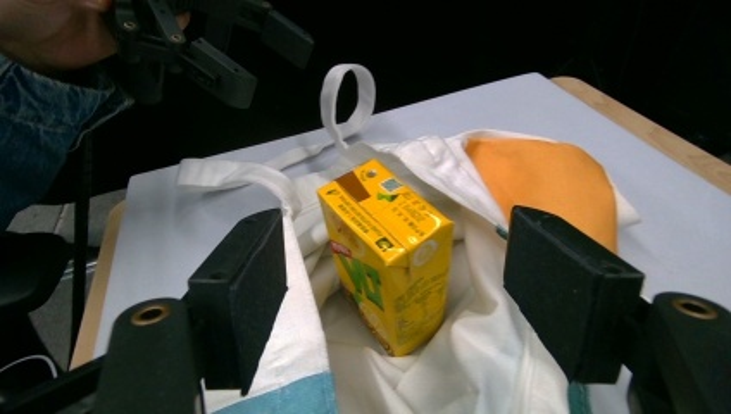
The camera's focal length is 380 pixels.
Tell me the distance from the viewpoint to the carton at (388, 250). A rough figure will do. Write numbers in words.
Seven inches.

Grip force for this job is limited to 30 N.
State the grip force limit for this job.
The grip force limit is 30 N.

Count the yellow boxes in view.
There is one yellow box.

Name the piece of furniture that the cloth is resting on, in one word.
Table

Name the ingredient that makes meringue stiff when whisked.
Egg whites

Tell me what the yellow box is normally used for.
Holding a drink

